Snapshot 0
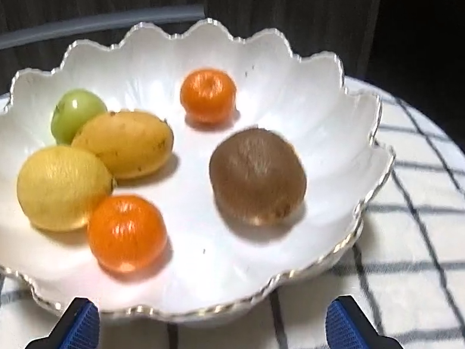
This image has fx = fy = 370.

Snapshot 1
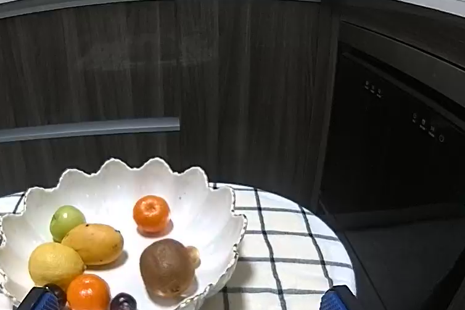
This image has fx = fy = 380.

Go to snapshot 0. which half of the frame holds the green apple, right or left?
Left.
